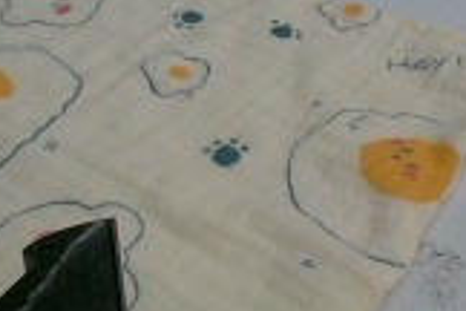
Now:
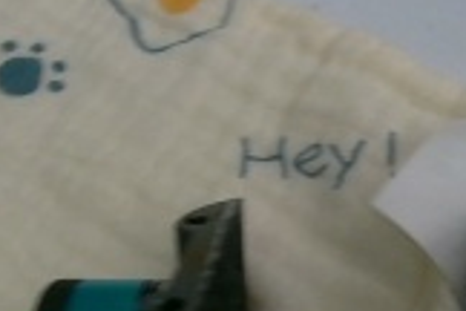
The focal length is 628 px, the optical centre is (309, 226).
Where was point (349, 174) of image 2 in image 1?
[440, 67]
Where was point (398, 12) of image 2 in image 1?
[455, 21]
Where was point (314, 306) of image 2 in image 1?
[426, 105]
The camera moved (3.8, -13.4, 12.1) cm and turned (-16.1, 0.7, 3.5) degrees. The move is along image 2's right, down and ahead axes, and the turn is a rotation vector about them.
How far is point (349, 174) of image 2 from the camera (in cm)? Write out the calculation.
In image 1: (440, 67)
Lens distortion: small
Without the rotation = (440, 67) rotated by (16.1, -0.7, -3.5) degrees = (431, -149)
Disparity in y = -149 - 174 = -323 px
Pixels from centre = -149 - 226 = -375 px
Depth = (focal length * move down - pixels from centre * move ahead) / disparity = (628 * (-13.4) - (-375) * 12.1) / (-323) = (-8415.2 - (-4537.5)) / (-323) = -3877.7 / (-323) = 12.0 cm
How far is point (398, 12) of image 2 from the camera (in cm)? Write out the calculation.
In image 1: (455, 21)
Lens distortion: small
Without the rotation = (455, 21) rotated by (16.1, -0.7, -3.5) degrees = (448, -210)
Disparity in y = -210 - 12 = -222 px
Pixels from centre = -210 - 226 = -436 px
Depth = (focal length * move down - pixels from centre * move ahead) / disparity = (628 * (-13.4) - (-436) * 12.1) / (-222) = (-8415.2 - (-5275.6)) / (-222) = -3139.6 / (-222) = 14.1 cm
